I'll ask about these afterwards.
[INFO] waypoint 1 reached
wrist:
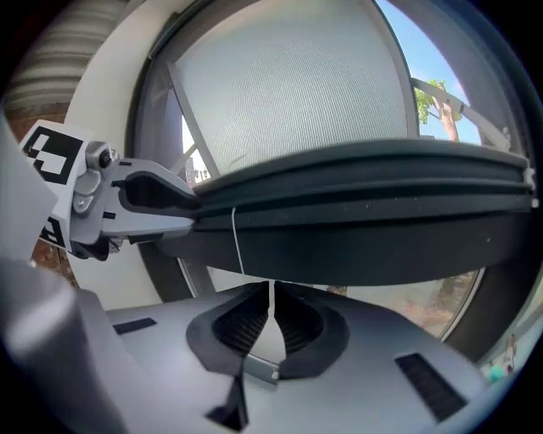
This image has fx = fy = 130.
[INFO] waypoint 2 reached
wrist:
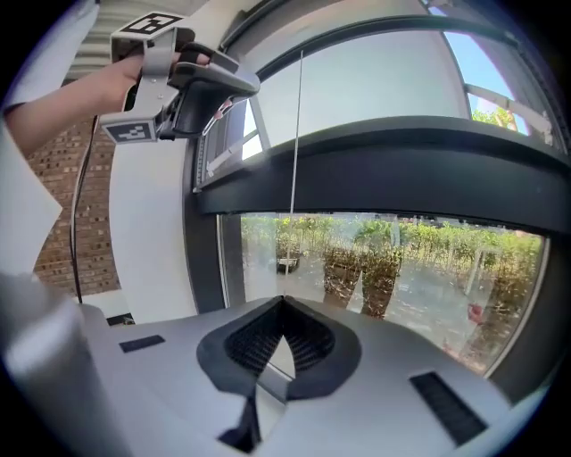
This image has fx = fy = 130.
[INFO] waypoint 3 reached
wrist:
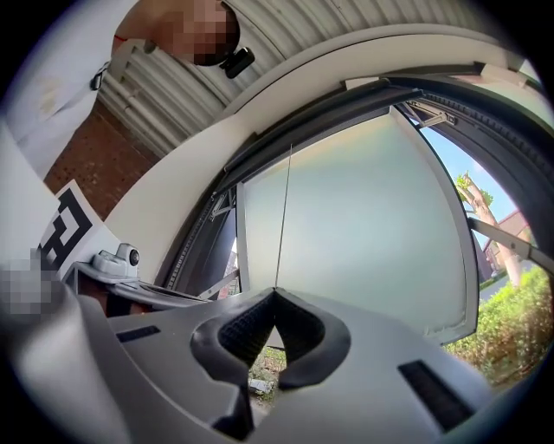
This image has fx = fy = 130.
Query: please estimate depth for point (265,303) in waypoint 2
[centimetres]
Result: approx. 9.6 cm
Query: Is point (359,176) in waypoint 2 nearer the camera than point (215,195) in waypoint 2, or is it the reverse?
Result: point (359,176) in waypoint 2
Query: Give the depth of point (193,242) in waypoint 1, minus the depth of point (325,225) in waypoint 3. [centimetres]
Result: -21.5 cm
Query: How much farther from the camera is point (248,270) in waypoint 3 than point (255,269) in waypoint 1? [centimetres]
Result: 40.6 cm
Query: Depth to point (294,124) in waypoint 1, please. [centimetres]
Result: approx. 35.1 cm
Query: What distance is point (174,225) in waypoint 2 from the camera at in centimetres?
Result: approx. 38.6 cm
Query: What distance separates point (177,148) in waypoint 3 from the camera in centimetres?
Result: approx. 47.8 cm
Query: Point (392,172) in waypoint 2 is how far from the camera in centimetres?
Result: approx. 10.9 cm
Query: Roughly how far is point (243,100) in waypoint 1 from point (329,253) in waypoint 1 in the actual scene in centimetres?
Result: approx. 52.2 cm
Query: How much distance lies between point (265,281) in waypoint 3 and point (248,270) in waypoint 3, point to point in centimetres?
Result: approx. 10.2 cm
